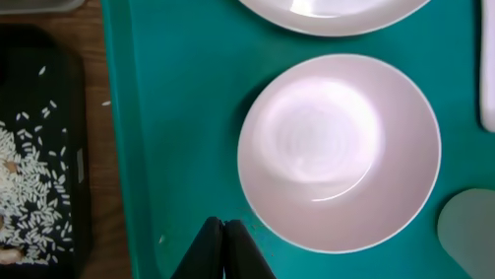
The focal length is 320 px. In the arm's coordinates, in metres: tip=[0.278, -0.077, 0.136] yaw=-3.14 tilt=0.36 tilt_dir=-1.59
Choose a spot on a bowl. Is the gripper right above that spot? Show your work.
Bowl: pixel (339, 146)
Going straight down, the gripper lands at: (222, 147)
Error right in the image ≈ 0.084 m
Error up in the image ≈ 0.002 m
Image right, in the arm's axes = (cos(yaw), sin(yaw)) = (cos(-3.14), sin(-3.14)) = (-1.000, -0.002)
Image up, in the arm's axes = (-sin(yaw), cos(yaw)) = (0.002, -1.000)
Move = error right × image right + error up × image up = 0.084 × (-1.000, -0.002) + 0.002 × (0.002, -1.000) = (-0.084, -0.002) m
New position = tip + move = (0.278, -0.077) + (-0.084, -0.002) = (0.194, -0.079) m
Distance to move = √((-0.084)² + (-0.002)²) = 0.084 m
Lined up (within 0.02 m)? 0.084 ≥ 0.02, so no
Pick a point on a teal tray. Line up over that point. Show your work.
Teal tray: pixel (197, 53)
Going straight down, the gripper lands at: (222, 147)
Error right in the image ≈ -0.018 m
Error up in the image ≈ 0.067 m
Image right, in the arm's axes = (cos(yaw), sin(yaw)) = (cos(-3.14), sin(-3.14)) = (-1.000, -0.002)
Image up, in the arm's axes = (-sin(yaw), cos(yaw)) = (0.002, -1.000)
Move = error right × image right + error up × image up = -0.018 × (-1.000, -0.002) + 0.067 × (0.002, -1.000) = (0.018, -0.067) m
New position = tip + move = (0.278, -0.077) + (0.018, -0.067) = (0.296, -0.144) m
Distance to move = √(0.018² + (-0.067)²) = 0.069 m
Lined up to begin with (within 0.02 m)? 0.069 ≥ 0.02, so no
